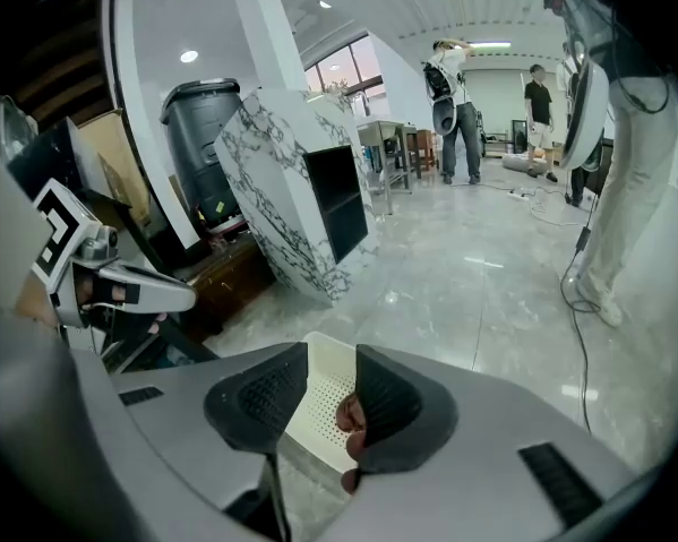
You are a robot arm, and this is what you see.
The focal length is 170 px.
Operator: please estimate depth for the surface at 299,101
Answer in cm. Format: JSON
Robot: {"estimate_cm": 37.9}
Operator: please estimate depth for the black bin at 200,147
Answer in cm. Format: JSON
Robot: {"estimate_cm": 68.8}
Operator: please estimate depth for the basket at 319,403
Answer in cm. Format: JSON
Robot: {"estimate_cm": 42.3}
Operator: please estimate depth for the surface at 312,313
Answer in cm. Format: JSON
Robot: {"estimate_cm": 74.6}
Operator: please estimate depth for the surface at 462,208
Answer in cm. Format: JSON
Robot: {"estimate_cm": 120.9}
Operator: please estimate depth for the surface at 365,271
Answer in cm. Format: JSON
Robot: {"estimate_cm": 89.9}
